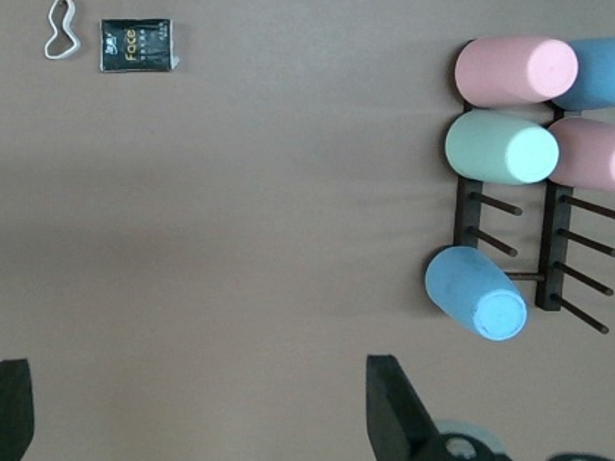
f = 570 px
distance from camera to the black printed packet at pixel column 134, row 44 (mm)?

592 millimetres

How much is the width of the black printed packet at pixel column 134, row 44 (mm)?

51 millimetres

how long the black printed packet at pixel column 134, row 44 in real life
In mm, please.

73 millimetres

